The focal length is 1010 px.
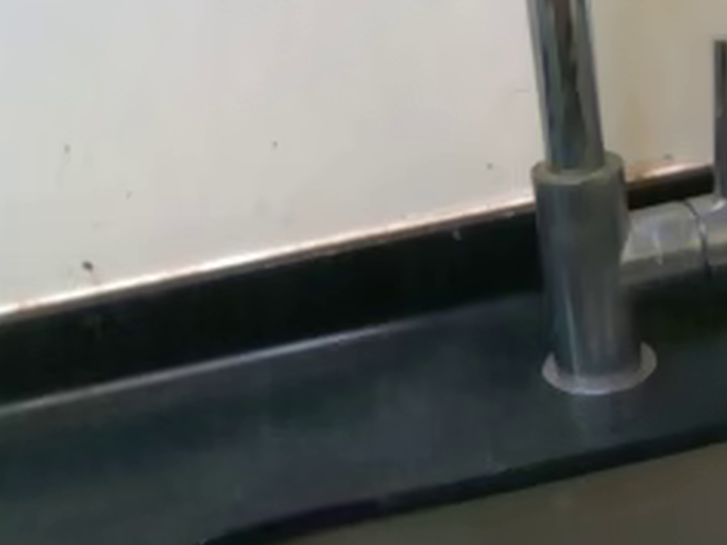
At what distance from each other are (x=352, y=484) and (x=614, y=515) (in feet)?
0.337

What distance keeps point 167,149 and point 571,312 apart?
0.675 ft

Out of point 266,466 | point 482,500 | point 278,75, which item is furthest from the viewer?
point 278,75

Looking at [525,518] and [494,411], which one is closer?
[525,518]

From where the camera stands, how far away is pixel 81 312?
0.494m

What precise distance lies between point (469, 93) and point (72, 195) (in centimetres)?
19.4

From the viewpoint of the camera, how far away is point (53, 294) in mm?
504

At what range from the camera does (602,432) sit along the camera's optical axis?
0.388 m

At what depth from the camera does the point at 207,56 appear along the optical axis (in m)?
0.470

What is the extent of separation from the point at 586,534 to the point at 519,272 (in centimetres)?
15.2

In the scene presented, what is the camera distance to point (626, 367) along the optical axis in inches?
16.43

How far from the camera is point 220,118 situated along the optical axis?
480 millimetres

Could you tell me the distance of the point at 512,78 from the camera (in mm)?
482

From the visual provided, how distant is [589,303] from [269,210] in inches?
6.75

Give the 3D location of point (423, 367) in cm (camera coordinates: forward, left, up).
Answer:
(46.1, -2.8, -4.4)

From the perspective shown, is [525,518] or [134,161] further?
[134,161]

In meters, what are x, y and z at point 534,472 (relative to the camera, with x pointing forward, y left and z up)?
(0.381, -0.066, -0.077)

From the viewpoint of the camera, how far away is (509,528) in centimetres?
38.3

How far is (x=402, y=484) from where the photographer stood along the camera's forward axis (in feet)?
1.264

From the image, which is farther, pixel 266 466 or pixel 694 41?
pixel 694 41

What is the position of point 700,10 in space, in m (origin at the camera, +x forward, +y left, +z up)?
(0.484, -0.165, 0.127)

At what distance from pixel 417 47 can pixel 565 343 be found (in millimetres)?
157

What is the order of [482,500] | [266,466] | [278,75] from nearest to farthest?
[482,500] → [266,466] → [278,75]
